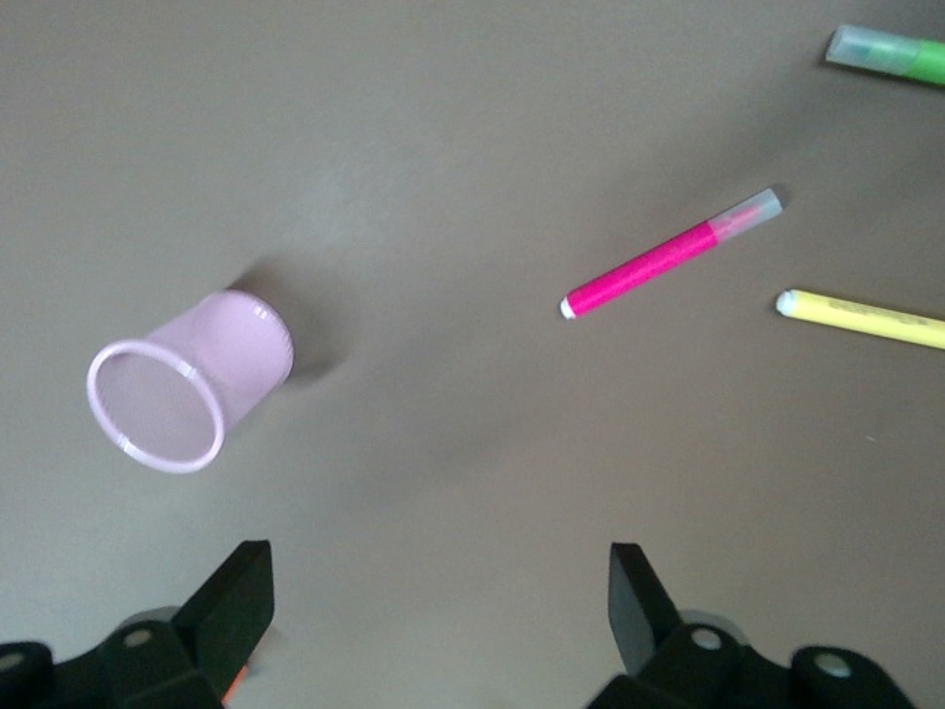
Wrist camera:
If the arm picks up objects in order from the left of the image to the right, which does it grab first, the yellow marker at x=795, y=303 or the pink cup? the pink cup
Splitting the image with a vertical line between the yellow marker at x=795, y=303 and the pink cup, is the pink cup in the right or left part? left
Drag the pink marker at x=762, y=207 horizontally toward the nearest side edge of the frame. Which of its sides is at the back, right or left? left
